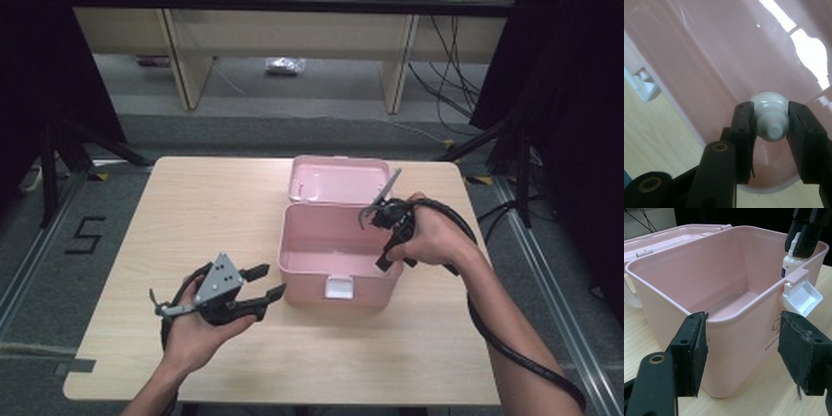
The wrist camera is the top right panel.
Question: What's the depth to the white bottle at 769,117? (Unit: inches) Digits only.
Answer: 3.7

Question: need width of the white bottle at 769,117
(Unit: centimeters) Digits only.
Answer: 1.7

